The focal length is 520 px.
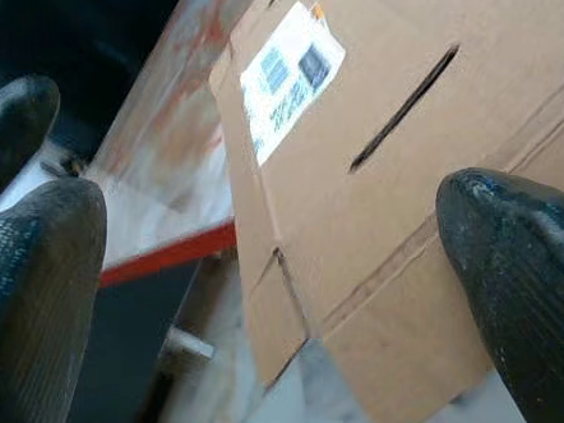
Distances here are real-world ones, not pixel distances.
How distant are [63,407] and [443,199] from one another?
0.240 ft

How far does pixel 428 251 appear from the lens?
0.108 m

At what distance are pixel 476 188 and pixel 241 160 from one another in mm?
138

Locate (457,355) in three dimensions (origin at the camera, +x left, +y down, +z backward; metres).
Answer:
(-0.031, 0.026, -0.095)

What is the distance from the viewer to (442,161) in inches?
4.50

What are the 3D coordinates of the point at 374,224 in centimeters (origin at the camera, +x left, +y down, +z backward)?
(-2.1, 0.3, -12.4)

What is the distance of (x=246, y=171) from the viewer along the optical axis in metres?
0.203

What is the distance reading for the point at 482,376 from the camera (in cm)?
9.0

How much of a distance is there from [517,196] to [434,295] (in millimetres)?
34

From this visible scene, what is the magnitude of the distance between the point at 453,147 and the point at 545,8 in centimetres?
3.3

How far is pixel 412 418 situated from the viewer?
9.6 centimetres

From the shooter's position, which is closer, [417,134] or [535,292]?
[535,292]

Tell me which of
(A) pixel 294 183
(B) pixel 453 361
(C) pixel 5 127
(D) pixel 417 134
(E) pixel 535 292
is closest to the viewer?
(E) pixel 535 292

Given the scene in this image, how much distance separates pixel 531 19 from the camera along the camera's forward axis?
0.114 metres

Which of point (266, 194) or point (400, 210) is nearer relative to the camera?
point (400, 210)

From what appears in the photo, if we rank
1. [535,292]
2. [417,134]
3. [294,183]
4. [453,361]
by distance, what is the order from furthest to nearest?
[294,183]
[417,134]
[453,361]
[535,292]

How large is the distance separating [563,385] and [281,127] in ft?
0.465

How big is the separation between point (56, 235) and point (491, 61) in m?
0.097

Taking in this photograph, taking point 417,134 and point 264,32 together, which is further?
point 264,32

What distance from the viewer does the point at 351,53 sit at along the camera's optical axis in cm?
17.2

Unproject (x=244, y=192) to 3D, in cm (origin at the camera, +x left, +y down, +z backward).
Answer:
(1.5, -0.7, -19.7)

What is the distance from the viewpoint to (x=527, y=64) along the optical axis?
108 mm

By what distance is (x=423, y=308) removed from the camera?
0.342 feet
